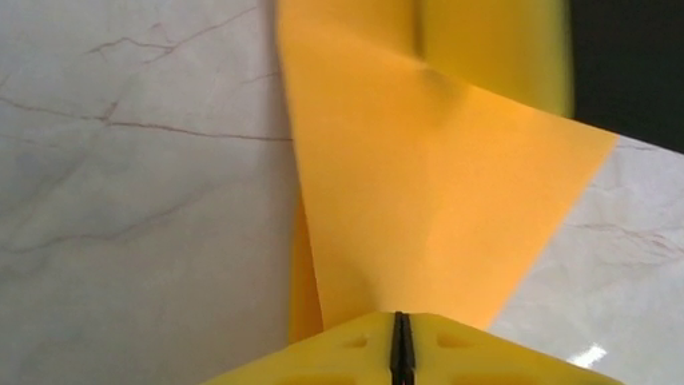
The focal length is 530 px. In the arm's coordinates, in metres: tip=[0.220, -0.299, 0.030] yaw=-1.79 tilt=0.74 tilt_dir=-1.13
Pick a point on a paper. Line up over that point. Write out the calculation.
Paper: pixel (420, 166)
Spot straight below the gripper: (363, 318)
Offset right in the image ≈ 0.014 m
Offset up in the image ≈ 0.030 m
Image right, in the arm's axes = (cos(yaw), sin(yaw)) = (cos(-1.79), sin(-1.79)) = (-0.217, -0.976)
Image up, in the arm's axes = (-sin(yaw), cos(yaw)) = (0.976, -0.217)
Move = offset right * image right + offset up * image up = 0.014 * (-0.217, -0.976) + 0.030 * (0.976, -0.217) = (0.026, -0.020) m
Target = tip + move = (0.220, -0.299) + (0.026, -0.020) = (0.246, -0.319) m
Distance to move = sqrt(0.026^2 + (-0.020)^2) = 0.033 m
Lined up already (within 0.02 m)? 0.033 >= 0.02, so no
